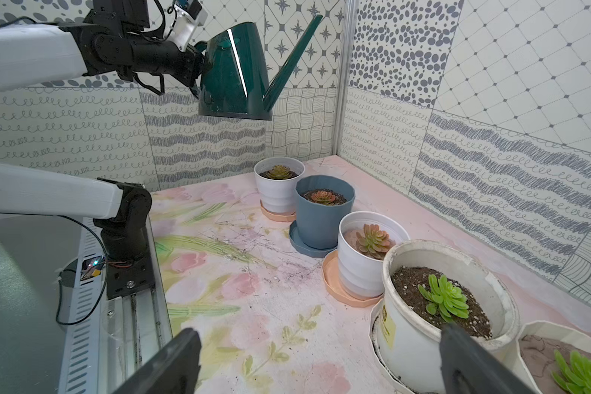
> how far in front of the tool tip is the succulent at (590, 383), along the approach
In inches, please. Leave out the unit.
3.6
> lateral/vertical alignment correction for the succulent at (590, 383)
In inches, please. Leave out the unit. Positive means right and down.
+11.1, +7.6
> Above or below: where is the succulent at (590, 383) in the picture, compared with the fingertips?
below
